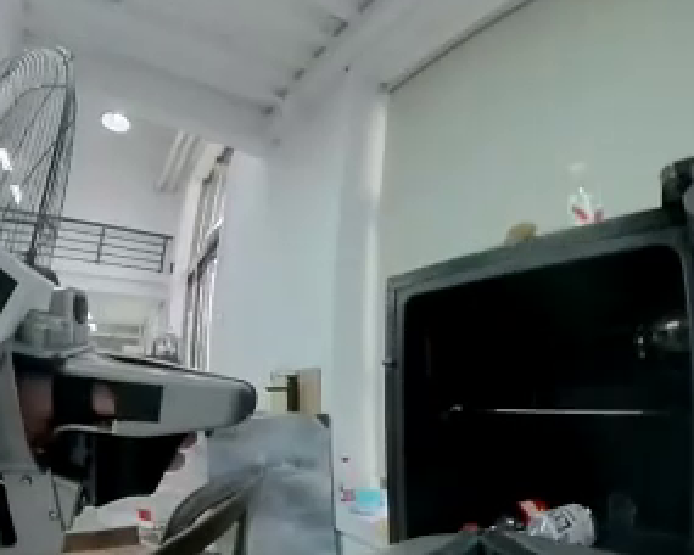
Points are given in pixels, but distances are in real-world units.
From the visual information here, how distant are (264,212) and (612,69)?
2555mm

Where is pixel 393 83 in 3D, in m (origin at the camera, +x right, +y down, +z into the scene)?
(0.228, -1.222, 2.293)

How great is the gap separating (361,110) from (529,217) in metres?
1.414

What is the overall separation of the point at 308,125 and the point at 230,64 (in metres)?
0.808

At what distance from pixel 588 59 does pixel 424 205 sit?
94.6 centimetres

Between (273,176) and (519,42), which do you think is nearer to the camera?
(519,42)

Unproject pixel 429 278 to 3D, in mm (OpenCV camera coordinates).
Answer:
(100, 0, 451)

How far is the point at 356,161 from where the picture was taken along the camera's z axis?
7.059ft

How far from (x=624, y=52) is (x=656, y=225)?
1321 millimetres

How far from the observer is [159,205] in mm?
9572

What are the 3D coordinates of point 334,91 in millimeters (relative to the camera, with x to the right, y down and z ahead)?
(-130, -1234, 2494)

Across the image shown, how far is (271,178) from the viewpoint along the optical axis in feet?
10.226

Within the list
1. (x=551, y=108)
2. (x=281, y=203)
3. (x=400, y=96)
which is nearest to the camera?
(x=551, y=108)

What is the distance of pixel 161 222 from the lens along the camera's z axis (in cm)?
955.6

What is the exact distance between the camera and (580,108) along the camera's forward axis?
1144 millimetres

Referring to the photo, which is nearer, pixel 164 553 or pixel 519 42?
pixel 164 553

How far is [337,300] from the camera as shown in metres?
1.860

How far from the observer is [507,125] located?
142.6cm

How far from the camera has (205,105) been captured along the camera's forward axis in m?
3.054

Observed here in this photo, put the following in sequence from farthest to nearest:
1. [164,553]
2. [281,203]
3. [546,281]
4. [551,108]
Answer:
[281,203]
[551,108]
[164,553]
[546,281]

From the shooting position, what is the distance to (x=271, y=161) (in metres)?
3.251

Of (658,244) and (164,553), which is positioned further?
(164,553)

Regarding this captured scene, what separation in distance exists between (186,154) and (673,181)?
9.438m
